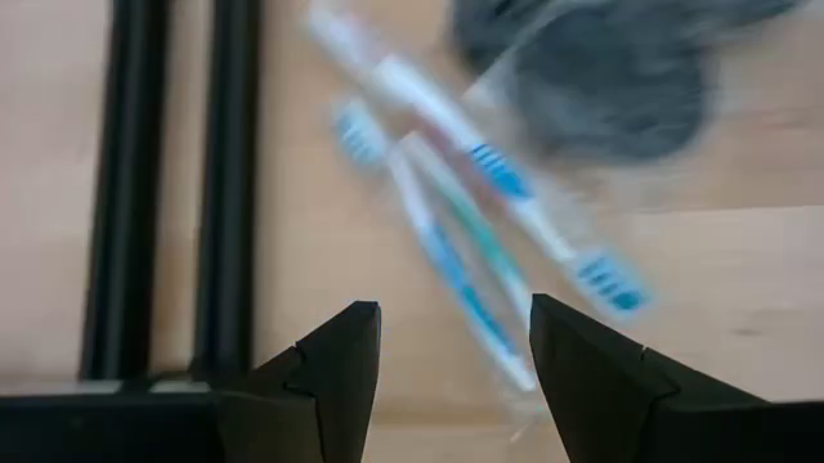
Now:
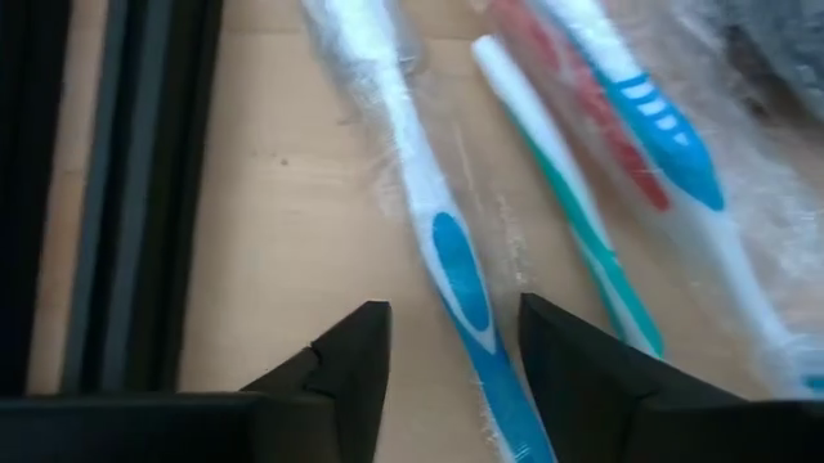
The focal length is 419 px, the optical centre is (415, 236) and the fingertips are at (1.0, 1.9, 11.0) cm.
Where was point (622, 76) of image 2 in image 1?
[471, 147]
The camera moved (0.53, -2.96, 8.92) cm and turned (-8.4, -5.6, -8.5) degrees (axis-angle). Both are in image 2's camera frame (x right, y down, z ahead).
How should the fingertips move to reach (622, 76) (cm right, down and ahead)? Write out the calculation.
Same point in image 1: (471, 147)
Lens distortion: small
Without the rotation = (471, 147) rotated by (8.4, 5.6, 8.5) degrees = (535, 91)
Shift in x = 535 - 622 = -87 px
Pixels from centre = 535 - 415 = 120 px
Depth = (focal length * move right - pixels from centre * move ahead) / shift = (419 * 0.53 - 120 * 8.92) / (-87) = (222.07 - 1070.4) / (-87) = -848.33 / (-87) = 9.8 cm
Right of the camera = (x - centre x) * depth / focal length = (622 - 415) * 9.8 / 419 = 4.8 cm
Down from the camera = (y - centre y) * depth / focal length = (76 - 236) * 9.8 / 419 = -3.7 cm
From the fingertips = (right, down, depth) - fingertips = (4.8, -3.7, 9.8) - (1.0, 1.9, 11.0) = (3.8, -5.6, -1.2) cm
Between the fingers? no
